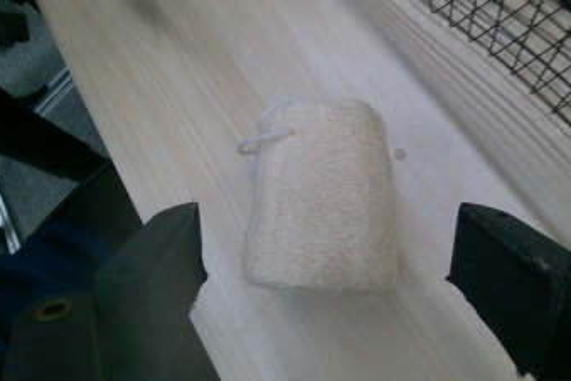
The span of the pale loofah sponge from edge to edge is 2.2 inches.
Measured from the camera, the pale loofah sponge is 5.2 inches away.
